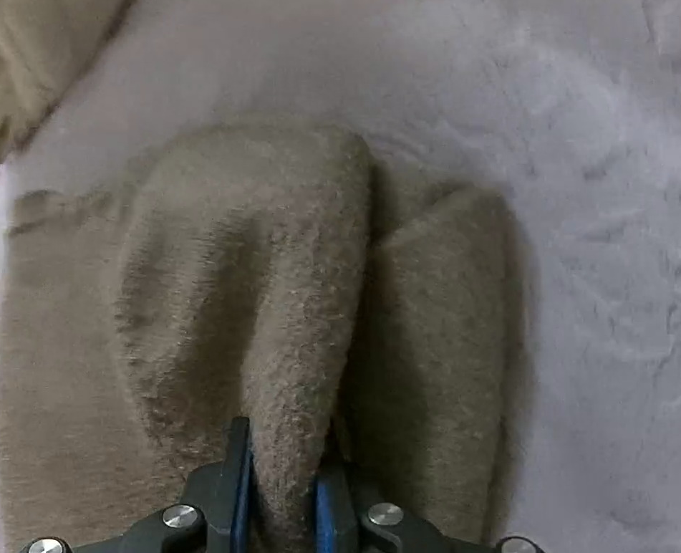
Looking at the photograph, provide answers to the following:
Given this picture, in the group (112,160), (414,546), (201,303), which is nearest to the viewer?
(414,546)

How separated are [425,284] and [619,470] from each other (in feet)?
0.253

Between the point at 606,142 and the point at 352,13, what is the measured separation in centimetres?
10.0

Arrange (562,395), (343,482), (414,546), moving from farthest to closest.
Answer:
(562,395)
(343,482)
(414,546)

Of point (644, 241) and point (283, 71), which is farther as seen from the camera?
point (283, 71)

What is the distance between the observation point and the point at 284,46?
0.532ft

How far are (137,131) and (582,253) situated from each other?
209mm

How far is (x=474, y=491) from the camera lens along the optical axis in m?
0.112

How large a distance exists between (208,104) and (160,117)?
0.037m

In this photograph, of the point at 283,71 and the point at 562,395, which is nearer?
the point at 562,395

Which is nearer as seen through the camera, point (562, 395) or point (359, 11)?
point (562, 395)

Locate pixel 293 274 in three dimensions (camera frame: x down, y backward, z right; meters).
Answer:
(0.000, -0.117, -0.012)

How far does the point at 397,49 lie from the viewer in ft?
0.445

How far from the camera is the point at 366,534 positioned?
0.243 feet

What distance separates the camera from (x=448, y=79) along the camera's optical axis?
0.129 metres

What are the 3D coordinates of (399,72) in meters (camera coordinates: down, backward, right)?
(-0.067, -0.134, 0.021)

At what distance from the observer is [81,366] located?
169 mm

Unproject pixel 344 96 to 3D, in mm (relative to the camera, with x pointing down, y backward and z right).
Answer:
(-61, -143, 3)

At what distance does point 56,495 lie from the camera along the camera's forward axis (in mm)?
157

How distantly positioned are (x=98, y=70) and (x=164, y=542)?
311 mm

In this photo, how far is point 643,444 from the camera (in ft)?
0.307

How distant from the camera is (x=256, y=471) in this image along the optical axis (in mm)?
94

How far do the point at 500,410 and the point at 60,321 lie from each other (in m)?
0.186
